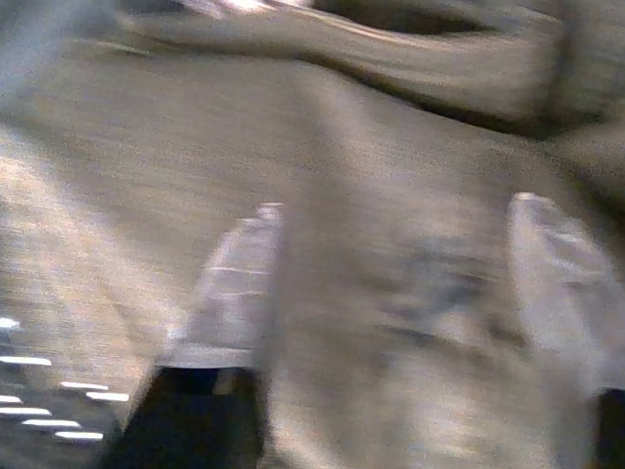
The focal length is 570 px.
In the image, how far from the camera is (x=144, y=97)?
0.207 metres

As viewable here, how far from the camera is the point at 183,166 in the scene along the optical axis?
0.670ft

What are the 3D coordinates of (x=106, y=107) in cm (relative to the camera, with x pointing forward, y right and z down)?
(20.7, -7.3, -4.5)

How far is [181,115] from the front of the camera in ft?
0.673

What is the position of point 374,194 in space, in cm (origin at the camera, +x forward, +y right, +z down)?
(18.9, 2.0, -1.3)

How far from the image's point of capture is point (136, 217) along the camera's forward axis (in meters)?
0.203

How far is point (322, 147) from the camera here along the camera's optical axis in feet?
0.645

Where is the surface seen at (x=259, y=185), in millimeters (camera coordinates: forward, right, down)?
(199, -18, -17)

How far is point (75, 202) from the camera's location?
0.204 metres

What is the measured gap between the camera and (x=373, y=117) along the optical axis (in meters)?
0.191

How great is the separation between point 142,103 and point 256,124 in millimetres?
41

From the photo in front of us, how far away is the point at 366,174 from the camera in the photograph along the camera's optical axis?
19.1cm

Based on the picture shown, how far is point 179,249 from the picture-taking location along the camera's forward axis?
0.647 feet
